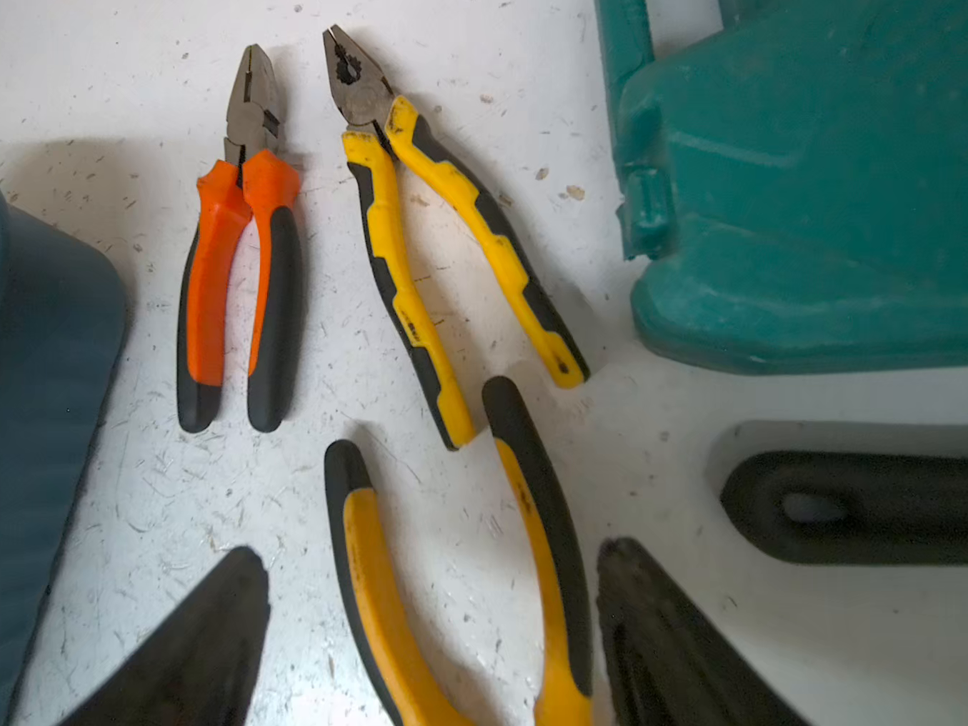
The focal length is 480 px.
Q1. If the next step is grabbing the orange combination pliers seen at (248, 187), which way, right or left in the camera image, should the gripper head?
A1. Left

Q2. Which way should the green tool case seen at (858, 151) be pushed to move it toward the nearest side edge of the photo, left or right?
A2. Right

